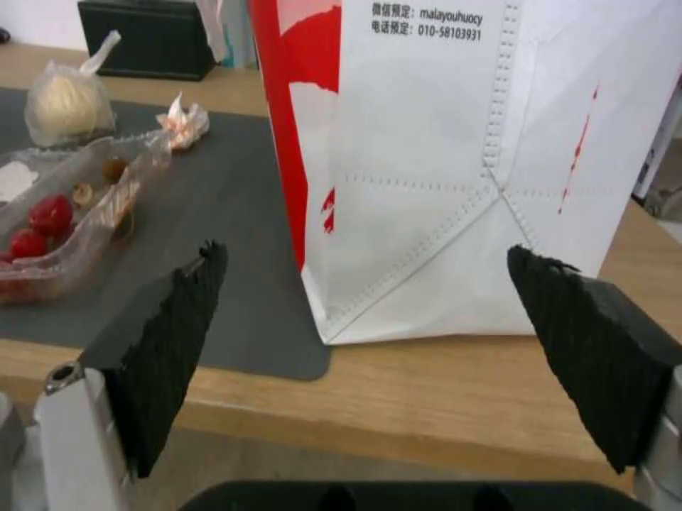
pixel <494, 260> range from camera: 22.6cm.
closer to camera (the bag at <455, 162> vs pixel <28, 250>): The bag at <455, 162>.
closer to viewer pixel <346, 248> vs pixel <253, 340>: Pixel <346, 248>.
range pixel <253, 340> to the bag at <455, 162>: 17.0cm.
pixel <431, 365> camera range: 25.5cm.
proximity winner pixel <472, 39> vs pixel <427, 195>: Pixel <472, 39>.
